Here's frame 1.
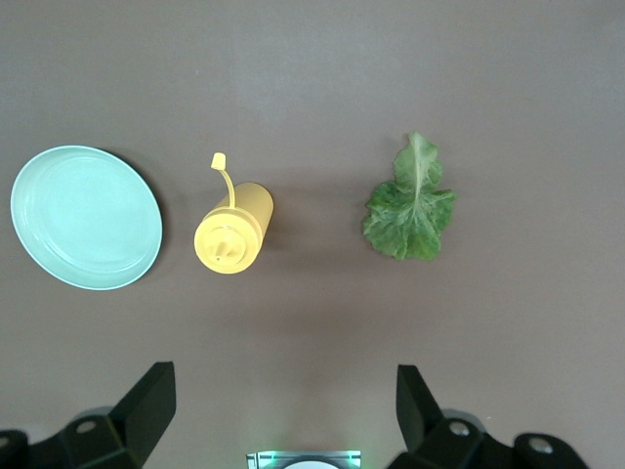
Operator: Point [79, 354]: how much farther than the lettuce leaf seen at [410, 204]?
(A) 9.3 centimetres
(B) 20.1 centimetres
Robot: A
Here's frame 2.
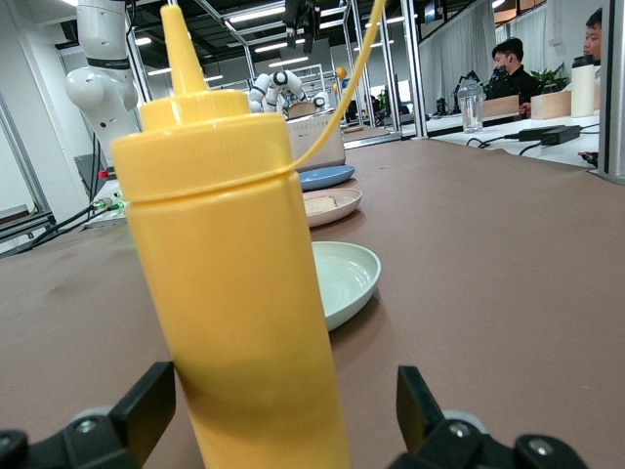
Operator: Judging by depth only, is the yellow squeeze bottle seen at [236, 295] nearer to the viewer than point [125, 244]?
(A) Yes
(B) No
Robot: A
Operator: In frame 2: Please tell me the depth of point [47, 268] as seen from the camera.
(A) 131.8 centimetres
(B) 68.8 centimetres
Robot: B
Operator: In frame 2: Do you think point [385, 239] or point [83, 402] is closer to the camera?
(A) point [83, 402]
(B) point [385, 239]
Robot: A
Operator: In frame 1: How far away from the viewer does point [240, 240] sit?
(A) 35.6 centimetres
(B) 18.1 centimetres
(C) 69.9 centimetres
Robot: A
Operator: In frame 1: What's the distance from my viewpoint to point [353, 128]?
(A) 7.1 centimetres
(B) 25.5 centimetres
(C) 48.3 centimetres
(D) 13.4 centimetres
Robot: C
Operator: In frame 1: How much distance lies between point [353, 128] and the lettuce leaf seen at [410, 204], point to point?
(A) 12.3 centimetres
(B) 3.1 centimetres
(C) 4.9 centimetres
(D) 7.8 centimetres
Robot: A
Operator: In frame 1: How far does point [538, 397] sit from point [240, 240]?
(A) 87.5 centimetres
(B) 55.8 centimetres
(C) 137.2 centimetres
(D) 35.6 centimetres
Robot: B
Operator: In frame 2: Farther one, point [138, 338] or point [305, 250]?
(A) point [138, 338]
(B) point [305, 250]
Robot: A
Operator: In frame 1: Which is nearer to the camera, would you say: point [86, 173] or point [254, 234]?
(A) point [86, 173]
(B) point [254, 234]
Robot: B
